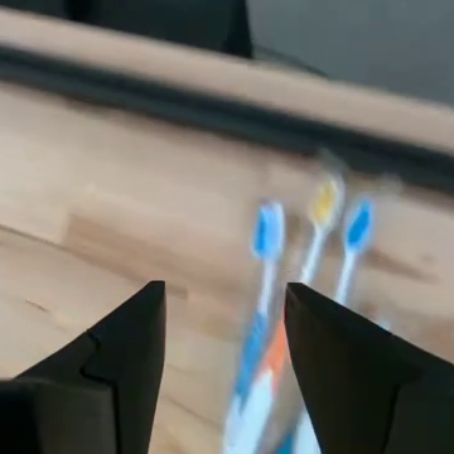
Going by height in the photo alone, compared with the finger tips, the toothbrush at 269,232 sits higher.
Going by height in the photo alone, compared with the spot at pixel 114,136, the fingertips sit lower.
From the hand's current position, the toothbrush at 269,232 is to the right.
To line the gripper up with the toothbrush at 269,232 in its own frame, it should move 1.5 inches right and 1.2 inches down.
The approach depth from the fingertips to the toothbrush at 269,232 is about 5.1 inches.
